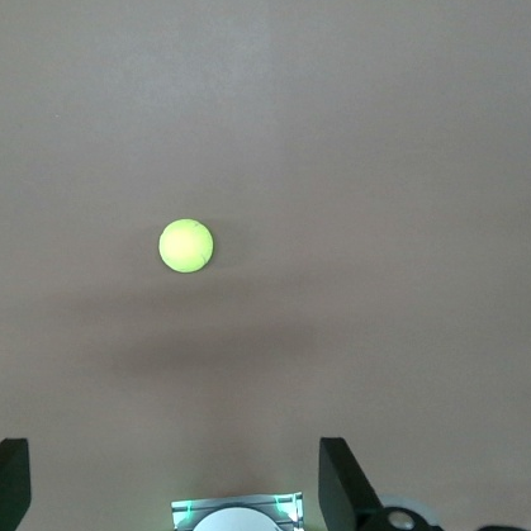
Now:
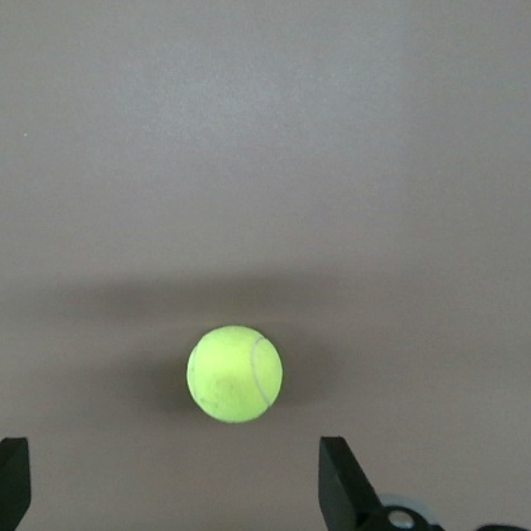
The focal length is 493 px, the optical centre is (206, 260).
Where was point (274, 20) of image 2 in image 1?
[193, 38]
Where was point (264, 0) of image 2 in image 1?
[187, 26]
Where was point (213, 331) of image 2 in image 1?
[171, 224]
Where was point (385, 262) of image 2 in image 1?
[270, 174]
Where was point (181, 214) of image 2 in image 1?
[149, 153]
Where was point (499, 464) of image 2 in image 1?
[348, 292]
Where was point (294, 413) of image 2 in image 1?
[224, 268]
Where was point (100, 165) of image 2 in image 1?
[101, 127]
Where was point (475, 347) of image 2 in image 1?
[327, 222]
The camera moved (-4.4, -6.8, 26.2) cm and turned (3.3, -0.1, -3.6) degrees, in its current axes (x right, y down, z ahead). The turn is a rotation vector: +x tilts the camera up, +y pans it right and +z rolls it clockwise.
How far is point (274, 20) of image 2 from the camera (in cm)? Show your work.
Same point in image 1: (193, 38)
Lens distortion: small
Corrected for the turn = (193, 38) rotated by (-3.3, 0.1, 3.6) degrees = (207, 71)
Shift in x = 207 - 274 = -67 px
Pixels from centre = 207 - 206 = 1 px
Depth = (focal length * move right - pixels from centre * move ahead) / shift = (493 * (-4.4) - 1 * 26.2) / (-67) = (-2169.2 - 26.2) / (-67) = -2195.4 / (-67) = 32.8 cm
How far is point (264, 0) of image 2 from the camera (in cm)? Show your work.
Same point in image 1: (187, 26)
Lens distortion: small
Corrected for the turn = (187, 26) rotated by (-3.3, 0.1, 3.6) degrees = (202, 59)
Shift in x = 202 - 264 = -62 px
Pixels from centre = 202 - 206 = -4 px
Depth = (focal length * move right - pixels from centre * move ahead) / shift = (493 * (-4.4) - (-4) * 26.2) / (-62) = (-2169.2 - (-104.8)) / (-62) = -2064.4 / (-62) = 33.3 cm
